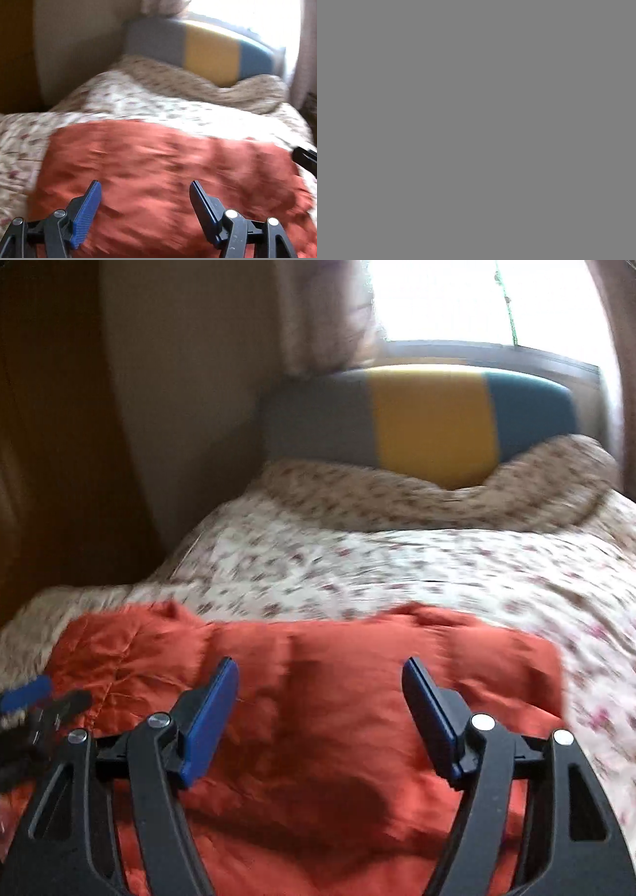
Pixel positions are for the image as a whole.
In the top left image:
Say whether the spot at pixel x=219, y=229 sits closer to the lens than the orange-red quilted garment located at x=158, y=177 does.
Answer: yes
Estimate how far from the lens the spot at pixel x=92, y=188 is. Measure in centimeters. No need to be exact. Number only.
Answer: 10
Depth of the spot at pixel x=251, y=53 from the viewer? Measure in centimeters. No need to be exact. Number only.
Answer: 87
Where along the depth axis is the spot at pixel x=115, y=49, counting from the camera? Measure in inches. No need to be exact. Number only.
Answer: 44
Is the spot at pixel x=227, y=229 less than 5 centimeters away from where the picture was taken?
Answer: no
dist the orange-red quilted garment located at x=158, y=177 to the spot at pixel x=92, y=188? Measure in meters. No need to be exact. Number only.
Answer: 0.09
